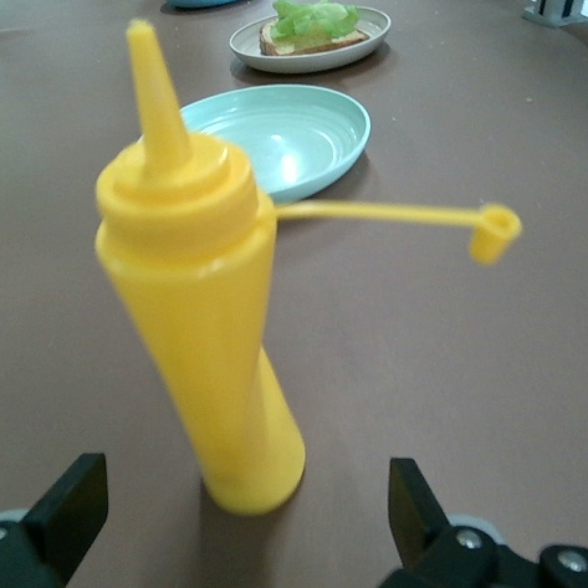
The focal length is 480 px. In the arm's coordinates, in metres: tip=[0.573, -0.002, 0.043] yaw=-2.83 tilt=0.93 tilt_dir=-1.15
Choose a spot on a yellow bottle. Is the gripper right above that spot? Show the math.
Yellow bottle: pixel (185, 239)
Going straight down, the gripper lands at: (252, 466)
Error right in the image ≈ 0.003 m
Error up in the image ≈ 0.004 m
Image right, in the arm's axes = (cos(yaw), sin(yaw)) = (cos(-2.83), sin(-2.83)) = (-0.952, -0.307)
Image up, in the arm's axes = (-sin(yaw), cos(yaw)) = (0.307, -0.952)
Move = error right × image right + error up × image up = 0.003 × (-0.952, -0.307) + 0.004 × (0.307, -0.952) = (-0.002, -0.005) m
Goal = tip + move = (0.573, -0.002) + (-0.002, -0.005) = (0.571, -0.007) m
Length of the move = √((-0.002)² + (-0.005)²) = 0.005 m
Lined up (within 0.02 m)? 0.005 < 0.02, so yes
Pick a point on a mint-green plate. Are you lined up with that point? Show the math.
Mint-green plate: pixel (301, 133)
Going straight down, the gripper lands at: (252, 466)
Error right in the image ≈ 0.025 m
Error up in the image ≈ 0.328 m
Image right, in the arm's axes = (cos(yaw), sin(yaw)) = (cos(-2.83), sin(-2.83)) = (-0.952, -0.307)
Image up, in the arm's axes = (-sin(yaw), cos(yaw)) = (0.307, -0.952)
Move = error right × image right + error up × image up = 0.025 × (-0.952, -0.307) + 0.328 × (0.307, -0.952) = (0.077, -0.320) m
Goal = tip + move = (0.573, -0.002) + (0.077, -0.320) = (0.650, -0.322) m
Length of the move = √(0.077² + (-0.320)²) = 0.329 m
Lined up (within 0.02 m)? 0.329 ≥ 0.02, so no
